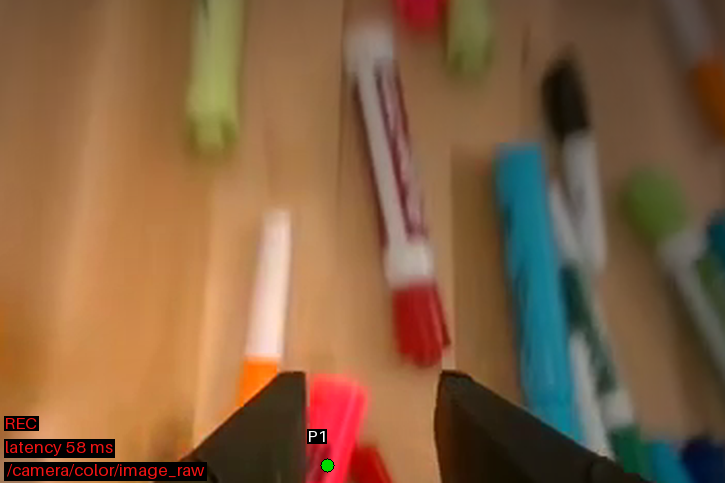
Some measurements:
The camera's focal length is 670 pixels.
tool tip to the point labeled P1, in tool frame Left: 0.3 inches, down: 2.5 inches, forward: 2.9 inches
